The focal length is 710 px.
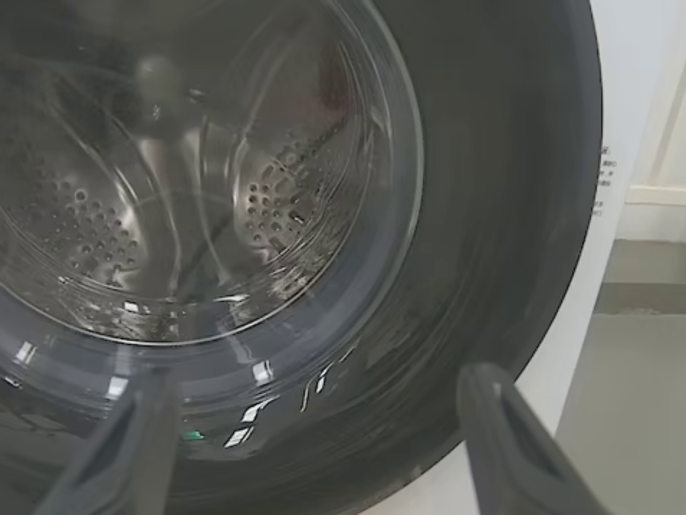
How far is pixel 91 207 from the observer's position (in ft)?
1.463

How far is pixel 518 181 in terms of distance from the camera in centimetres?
41.7

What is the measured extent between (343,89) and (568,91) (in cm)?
12.6

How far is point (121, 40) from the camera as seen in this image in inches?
15.77

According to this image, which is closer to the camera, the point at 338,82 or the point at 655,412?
the point at 338,82

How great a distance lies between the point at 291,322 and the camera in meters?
0.490

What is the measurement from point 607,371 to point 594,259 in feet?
2.930

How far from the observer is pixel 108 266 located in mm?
463

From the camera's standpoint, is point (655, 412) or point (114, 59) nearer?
point (114, 59)

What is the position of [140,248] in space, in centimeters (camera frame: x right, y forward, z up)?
(-13.3, 46.3, 0.5)

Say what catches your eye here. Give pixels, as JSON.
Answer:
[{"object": "glass", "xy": [115, 131]}]

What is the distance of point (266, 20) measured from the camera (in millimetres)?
401

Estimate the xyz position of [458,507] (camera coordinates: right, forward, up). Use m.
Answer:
(0.095, 0.557, -0.204)

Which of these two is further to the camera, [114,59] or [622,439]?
[622,439]

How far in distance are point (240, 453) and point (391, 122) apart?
23.2cm

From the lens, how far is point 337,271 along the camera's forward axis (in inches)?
18.95

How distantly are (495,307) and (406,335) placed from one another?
59 mm

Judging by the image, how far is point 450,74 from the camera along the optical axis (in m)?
0.398
